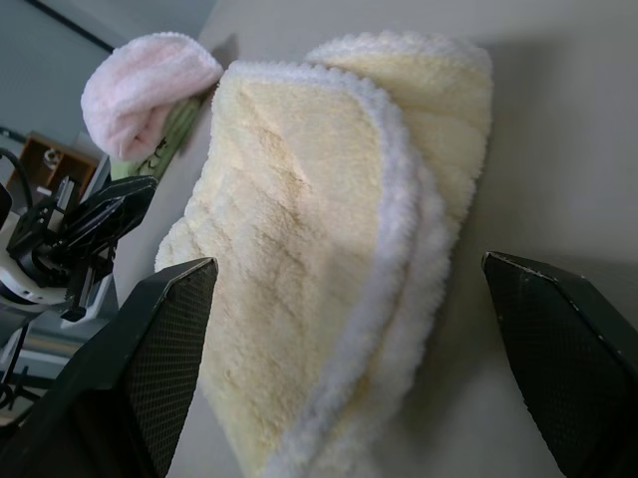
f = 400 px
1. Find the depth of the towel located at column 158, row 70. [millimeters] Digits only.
383
